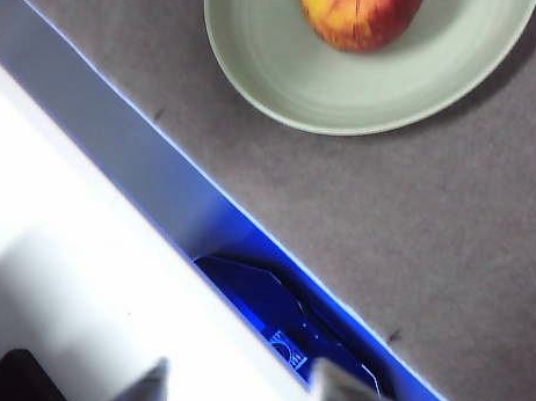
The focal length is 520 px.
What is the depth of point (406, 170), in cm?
31.8
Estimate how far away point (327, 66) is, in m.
0.338
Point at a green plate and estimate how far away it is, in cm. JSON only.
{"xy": [320, 89], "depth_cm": 33.7}
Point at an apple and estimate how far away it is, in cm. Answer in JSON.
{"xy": [352, 23], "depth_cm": 29.3}
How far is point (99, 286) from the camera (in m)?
0.365
